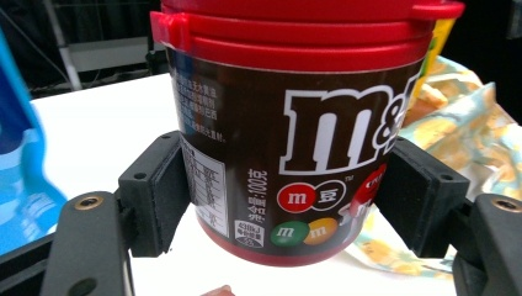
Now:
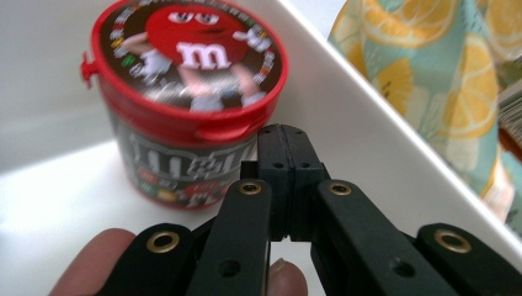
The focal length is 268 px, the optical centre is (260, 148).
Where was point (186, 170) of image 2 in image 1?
moved
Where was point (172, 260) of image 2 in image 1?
on the gripper
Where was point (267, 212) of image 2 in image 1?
on the gripper
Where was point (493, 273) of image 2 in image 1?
on the gripper
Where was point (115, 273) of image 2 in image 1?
on the gripper
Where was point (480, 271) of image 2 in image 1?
on the gripper
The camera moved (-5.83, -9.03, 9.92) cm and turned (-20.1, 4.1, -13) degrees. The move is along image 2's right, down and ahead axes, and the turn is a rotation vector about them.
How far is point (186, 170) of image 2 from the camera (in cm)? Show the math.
In image 1: it moved, so can't triangulate
Estimated depth: about 9.7 cm
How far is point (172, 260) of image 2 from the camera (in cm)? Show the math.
In image 1: it moves with the camera, so can't triangulate
Estimated depth: about 5.5 cm
